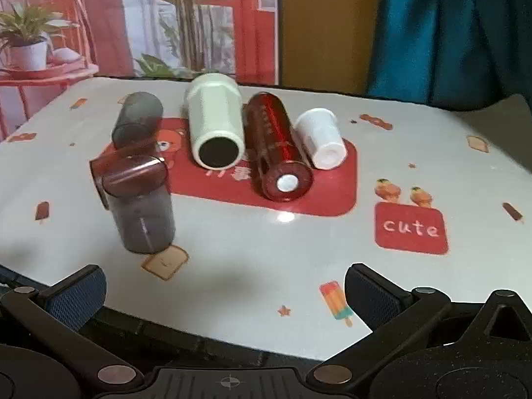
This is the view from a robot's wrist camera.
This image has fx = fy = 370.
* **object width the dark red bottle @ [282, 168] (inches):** 2.2
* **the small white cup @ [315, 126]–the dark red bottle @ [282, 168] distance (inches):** 3.8
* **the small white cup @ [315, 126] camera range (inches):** 18.2
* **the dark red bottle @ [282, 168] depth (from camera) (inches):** 15.9
